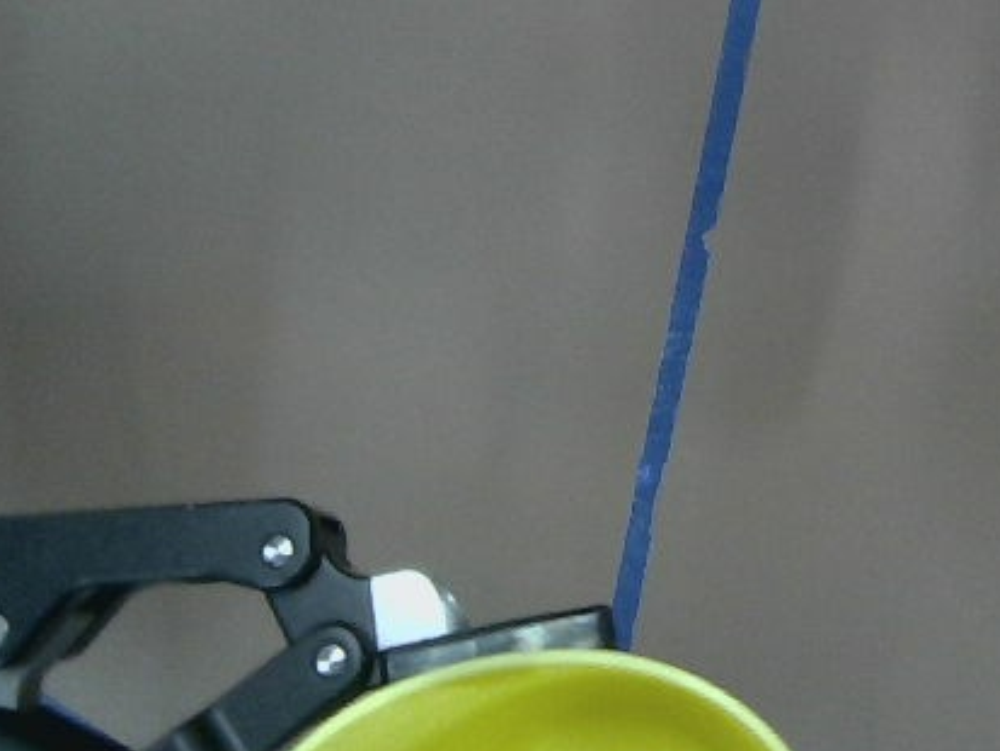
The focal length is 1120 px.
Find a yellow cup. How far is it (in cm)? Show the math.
Pixel: (553, 727)
Edge pixels: (315, 730), (771, 730)
Size in the image = 771 - 315 = 456 px
True size: about 7.3 cm
Distance = focal length * true size / size in the image = 1120 * 7.3 / 456 = 17.9 cm
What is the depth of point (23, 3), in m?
0.511
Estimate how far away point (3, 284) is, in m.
0.532
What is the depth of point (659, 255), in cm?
36.9
